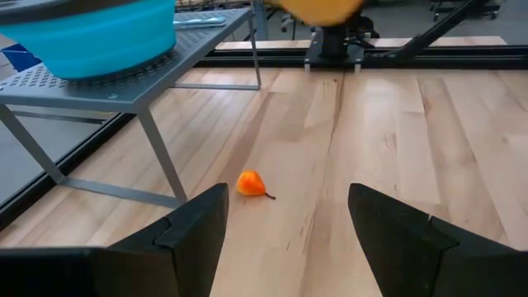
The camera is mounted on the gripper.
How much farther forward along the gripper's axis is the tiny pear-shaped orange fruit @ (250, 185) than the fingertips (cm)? Approximately 19.5 centimeters.
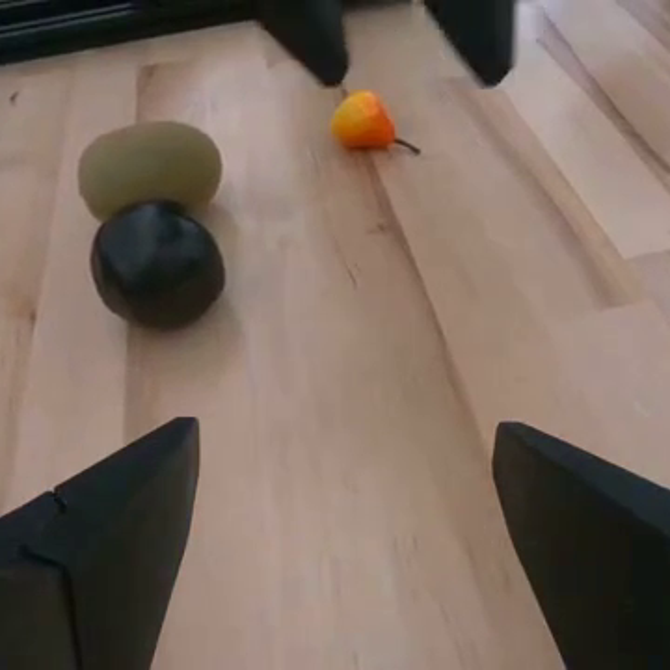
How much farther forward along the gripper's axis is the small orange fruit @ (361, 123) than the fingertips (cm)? Approximately 25.7 centimeters.
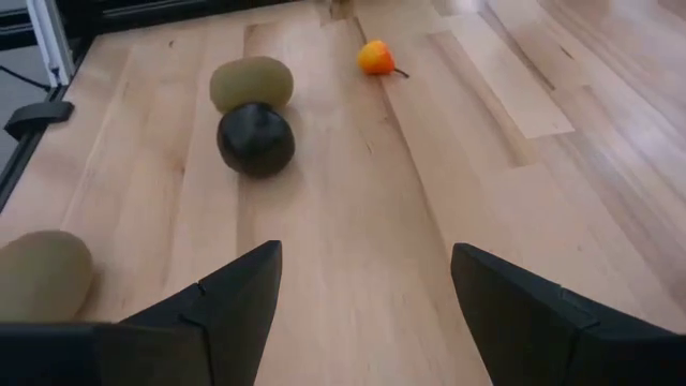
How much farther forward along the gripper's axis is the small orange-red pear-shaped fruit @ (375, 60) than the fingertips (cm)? Approximately 25.7 centimeters.
